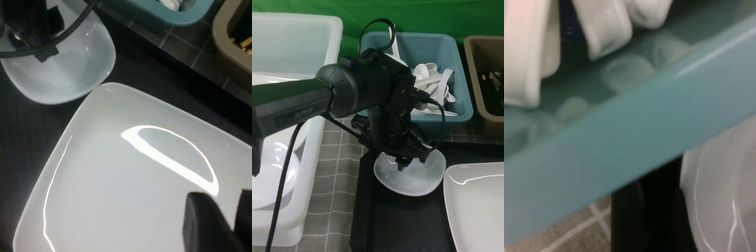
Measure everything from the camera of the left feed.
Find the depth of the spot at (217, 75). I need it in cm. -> The depth is 42 cm.
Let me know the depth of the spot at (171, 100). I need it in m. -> Approximately 0.40 m.
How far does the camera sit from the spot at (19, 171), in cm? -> I'd say 36 cm.
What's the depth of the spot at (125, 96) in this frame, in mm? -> I'd estimate 382 mm.
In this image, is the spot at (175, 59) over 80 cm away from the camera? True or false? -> False.
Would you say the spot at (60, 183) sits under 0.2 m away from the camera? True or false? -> False.
